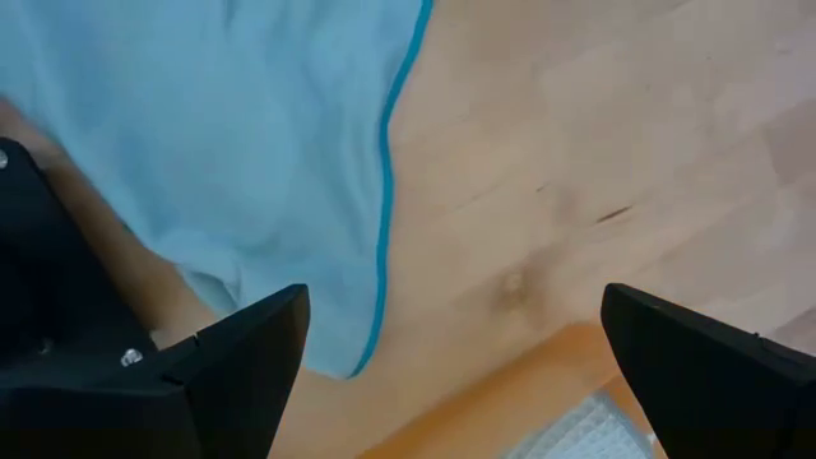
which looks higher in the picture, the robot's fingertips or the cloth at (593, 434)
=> The robot's fingertips.
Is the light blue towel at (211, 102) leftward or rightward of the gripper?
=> Left.
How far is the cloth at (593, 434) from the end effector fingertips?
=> 16.6cm.
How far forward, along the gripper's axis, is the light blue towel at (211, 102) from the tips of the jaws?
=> 10.6cm.
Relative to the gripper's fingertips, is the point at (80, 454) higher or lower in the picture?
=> Lower.
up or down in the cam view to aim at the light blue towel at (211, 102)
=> Up.
